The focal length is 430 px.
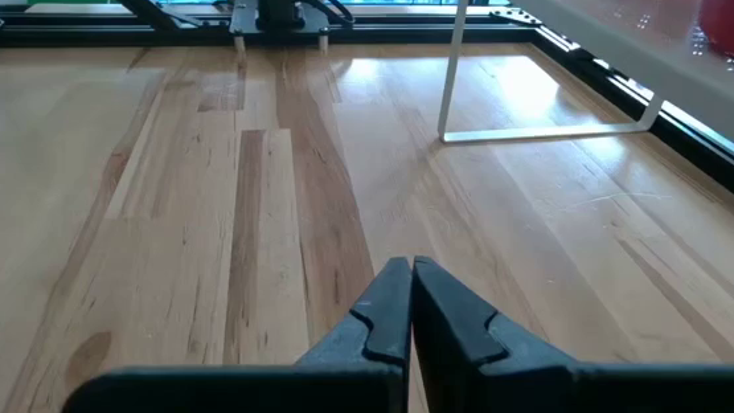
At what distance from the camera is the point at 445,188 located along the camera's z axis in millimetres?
342

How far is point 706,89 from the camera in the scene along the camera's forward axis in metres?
0.14

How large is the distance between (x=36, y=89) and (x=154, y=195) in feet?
0.80

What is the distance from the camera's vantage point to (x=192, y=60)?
20.28 inches

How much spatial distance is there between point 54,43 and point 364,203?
1.554 ft

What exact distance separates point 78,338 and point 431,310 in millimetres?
224

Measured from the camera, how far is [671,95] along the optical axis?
0.15 metres

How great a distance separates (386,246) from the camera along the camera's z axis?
28.9 centimetres

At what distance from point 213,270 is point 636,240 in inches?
11.47

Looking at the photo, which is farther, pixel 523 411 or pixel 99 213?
pixel 99 213

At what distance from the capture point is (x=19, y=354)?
0.714 feet

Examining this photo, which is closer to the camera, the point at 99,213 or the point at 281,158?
the point at 99,213

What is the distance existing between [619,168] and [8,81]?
0.61 m

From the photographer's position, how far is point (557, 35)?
1.955 ft

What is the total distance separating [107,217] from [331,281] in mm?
166

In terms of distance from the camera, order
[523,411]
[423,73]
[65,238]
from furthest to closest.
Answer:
[423,73]
[65,238]
[523,411]

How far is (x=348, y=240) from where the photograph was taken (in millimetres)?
292

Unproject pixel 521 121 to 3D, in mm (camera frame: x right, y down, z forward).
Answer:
(159, -87, 436)

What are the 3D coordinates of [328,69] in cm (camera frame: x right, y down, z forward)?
(-4.6, -16.5, 51.5)

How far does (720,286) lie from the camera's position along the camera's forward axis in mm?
273

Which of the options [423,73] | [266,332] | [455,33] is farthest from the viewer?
[423,73]

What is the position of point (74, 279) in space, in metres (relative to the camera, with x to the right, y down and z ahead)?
(-0.173, 0.043, 0.255)

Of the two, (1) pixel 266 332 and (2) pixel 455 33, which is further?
(2) pixel 455 33
